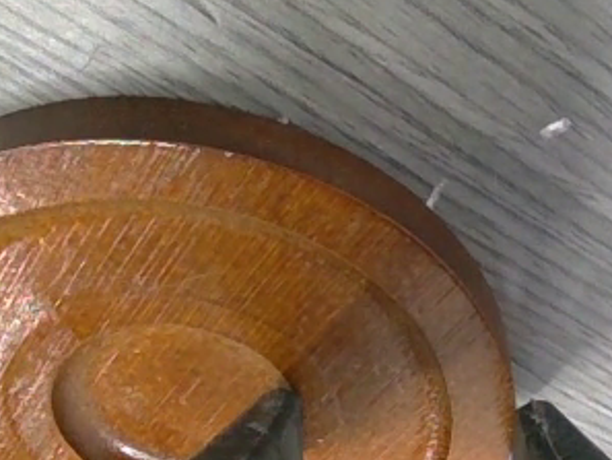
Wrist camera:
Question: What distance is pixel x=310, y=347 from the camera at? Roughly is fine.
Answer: 14 centimeters

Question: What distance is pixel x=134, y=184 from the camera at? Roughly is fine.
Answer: 12 centimeters

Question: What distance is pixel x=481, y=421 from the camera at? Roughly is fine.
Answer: 14 centimeters

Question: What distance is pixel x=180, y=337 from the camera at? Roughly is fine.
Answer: 14 centimeters

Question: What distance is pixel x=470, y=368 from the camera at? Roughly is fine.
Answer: 13 centimeters

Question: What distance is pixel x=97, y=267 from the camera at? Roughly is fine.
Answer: 13 centimeters

